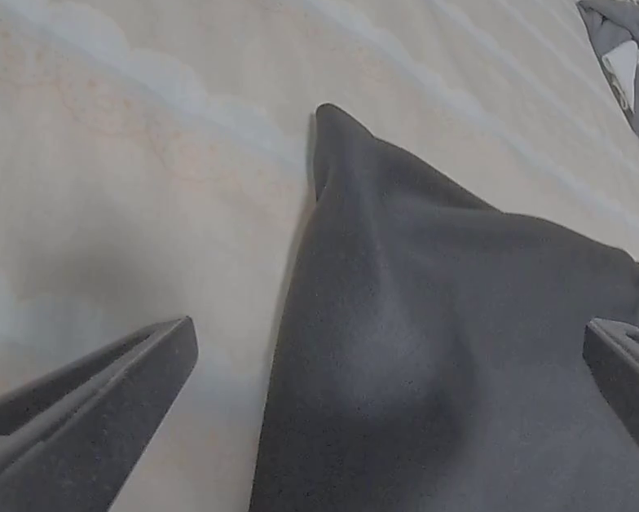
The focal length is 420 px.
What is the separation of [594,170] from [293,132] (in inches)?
11.22

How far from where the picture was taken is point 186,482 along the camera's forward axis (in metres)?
0.102

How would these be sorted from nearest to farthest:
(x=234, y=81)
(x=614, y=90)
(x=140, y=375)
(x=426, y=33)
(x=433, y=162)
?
1. (x=140, y=375)
2. (x=234, y=81)
3. (x=433, y=162)
4. (x=426, y=33)
5. (x=614, y=90)

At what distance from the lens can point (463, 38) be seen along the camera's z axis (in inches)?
8.93

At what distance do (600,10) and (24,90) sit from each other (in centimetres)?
64.6

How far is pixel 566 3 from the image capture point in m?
0.414

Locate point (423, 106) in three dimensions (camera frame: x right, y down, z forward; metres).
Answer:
(0.049, -0.070, 0.188)

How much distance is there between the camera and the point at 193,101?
0.124m

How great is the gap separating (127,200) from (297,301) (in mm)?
55

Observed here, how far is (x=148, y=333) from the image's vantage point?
0.309 feet

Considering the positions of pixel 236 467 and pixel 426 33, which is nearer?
pixel 236 467

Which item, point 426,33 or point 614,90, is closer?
point 426,33

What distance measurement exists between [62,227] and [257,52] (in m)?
0.089

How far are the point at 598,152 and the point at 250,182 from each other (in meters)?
0.335

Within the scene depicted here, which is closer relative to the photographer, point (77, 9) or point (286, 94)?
point (77, 9)

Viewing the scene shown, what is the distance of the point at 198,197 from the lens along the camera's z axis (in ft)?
0.396

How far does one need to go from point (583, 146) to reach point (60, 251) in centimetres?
35.7

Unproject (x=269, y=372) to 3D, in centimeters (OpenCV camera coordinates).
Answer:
(-1.4, 3.3, 12.3)

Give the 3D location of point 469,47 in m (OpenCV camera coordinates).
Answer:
(0.092, -0.126, 0.228)

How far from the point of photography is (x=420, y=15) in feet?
0.671

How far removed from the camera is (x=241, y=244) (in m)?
0.126

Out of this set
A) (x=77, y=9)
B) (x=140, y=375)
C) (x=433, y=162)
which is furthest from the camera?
(x=433, y=162)

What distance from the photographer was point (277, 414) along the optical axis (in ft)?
0.407
